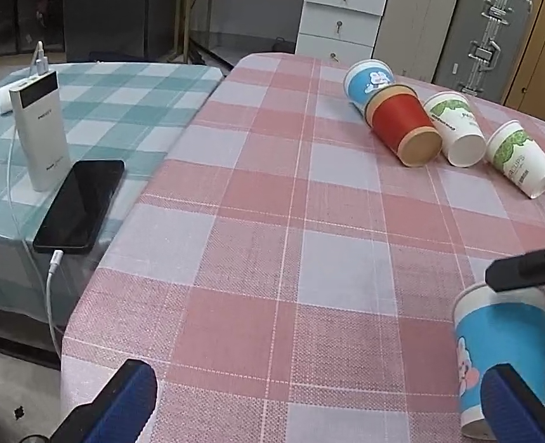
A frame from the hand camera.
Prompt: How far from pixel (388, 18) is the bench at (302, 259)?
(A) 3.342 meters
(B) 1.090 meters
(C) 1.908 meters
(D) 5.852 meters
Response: C

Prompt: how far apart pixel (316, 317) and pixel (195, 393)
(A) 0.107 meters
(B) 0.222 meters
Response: A

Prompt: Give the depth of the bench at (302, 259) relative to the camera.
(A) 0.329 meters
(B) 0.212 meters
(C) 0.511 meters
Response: A

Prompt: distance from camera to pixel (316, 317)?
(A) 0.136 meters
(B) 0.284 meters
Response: B

